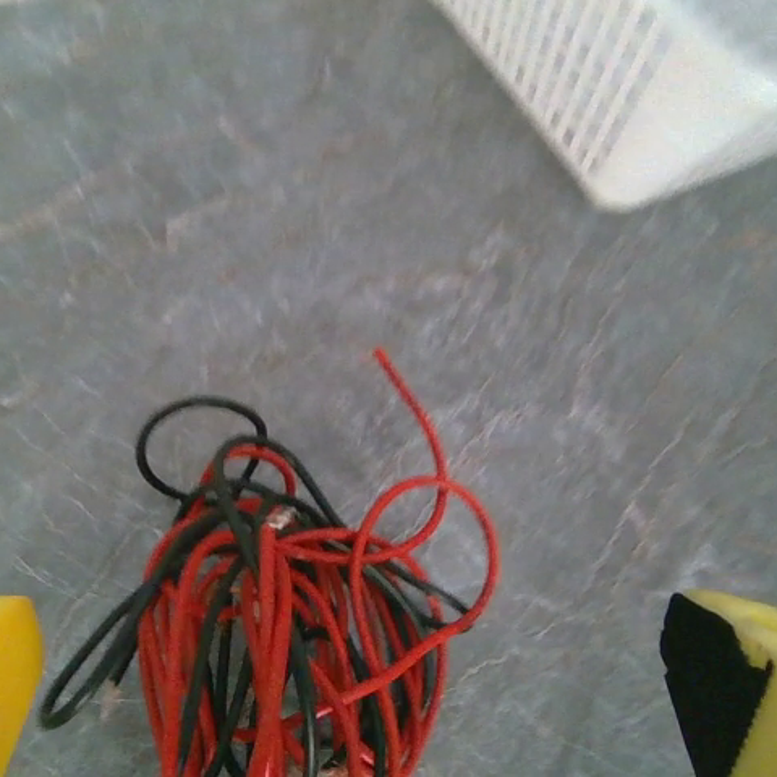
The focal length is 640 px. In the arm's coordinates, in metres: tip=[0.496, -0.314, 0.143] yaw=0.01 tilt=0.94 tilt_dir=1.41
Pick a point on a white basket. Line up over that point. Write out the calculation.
White basket: pixel (658, 96)
Spot straight below the gripper: (287, 658)
Gap right in the image: about 0.128 m
Gap up in the image: about 0.193 m
Image right, in the arm's axes = (cos(yaw), sin(yaw)) = (cos(0.01), sin(0.01)) = (1.000, 0.010)
Image up, in the arm's axes = (-sin(yaw), cos(yaw)) = (-0.010, 1.000)
Move = gap right * image right + gap up * image up = 0.128 * (1.000, 0.010) + 0.193 * (-0.010, 1.000) = (0.126, 0.194) m
Target = tip + move = (0.496, -0.314) + (0.126, 0.194) = (0.622, -0.120) m
Distance to move = sqrt(0.126^2 + 0.194^2) = 0.231 m
Lined up to begin with (within 0.02 m)? 0.231 >= 0.02, so no
